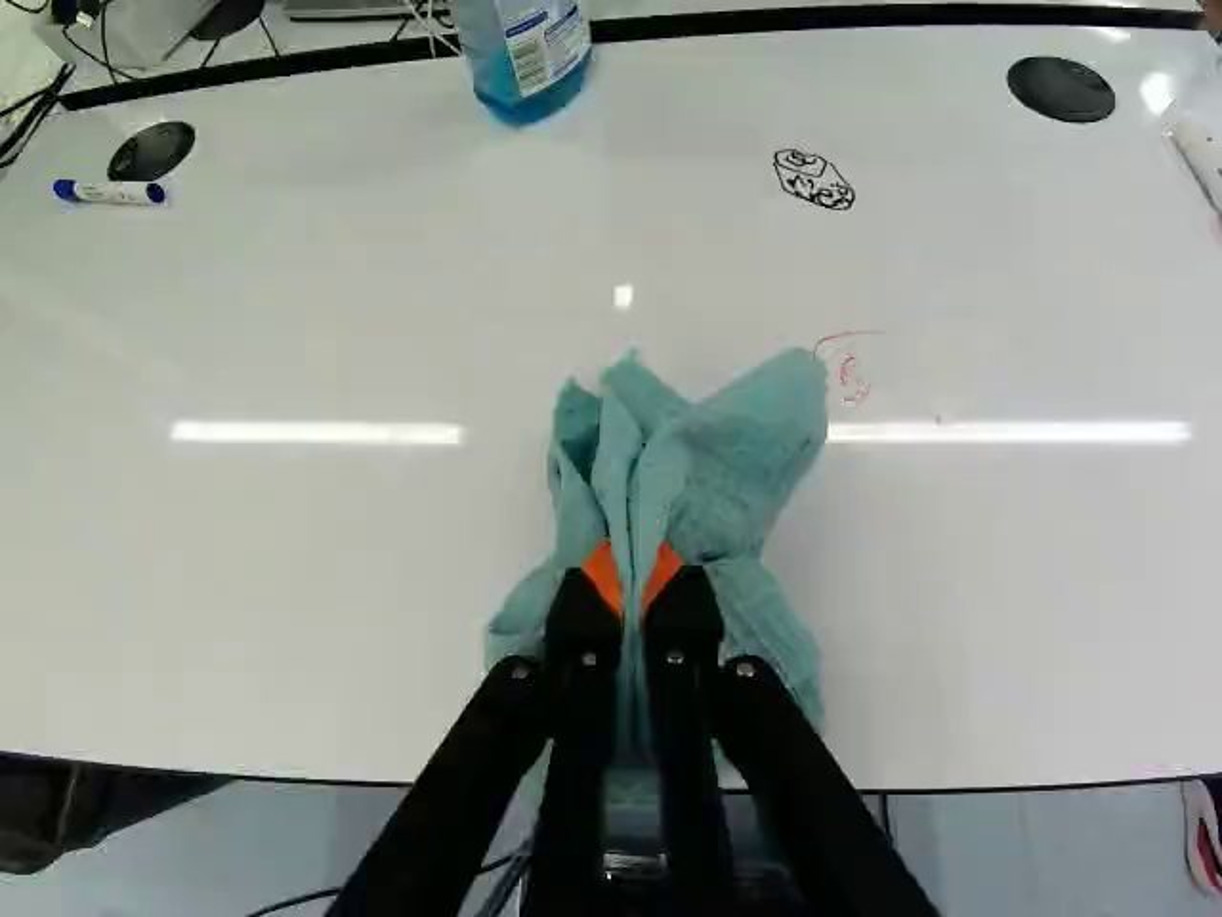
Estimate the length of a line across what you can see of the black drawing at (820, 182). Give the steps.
True size ≈ 7.1 cm
Opposite edges: (774, 159), (854, 199)
Size in the image = √((854 - 774)² + (199 - 159)²) = 89 px
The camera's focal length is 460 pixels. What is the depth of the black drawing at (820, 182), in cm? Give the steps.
Depth = focal length × true size / size in the image = 460 × 7.1 / 89 = 36.7 cm
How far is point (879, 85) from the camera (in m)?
0.381
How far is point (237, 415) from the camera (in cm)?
30.9
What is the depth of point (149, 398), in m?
0.318
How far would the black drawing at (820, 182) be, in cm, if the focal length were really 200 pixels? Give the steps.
Depth = focal length × true size / size in the image = 200 × 7.1 / 89 = 16.0 cm
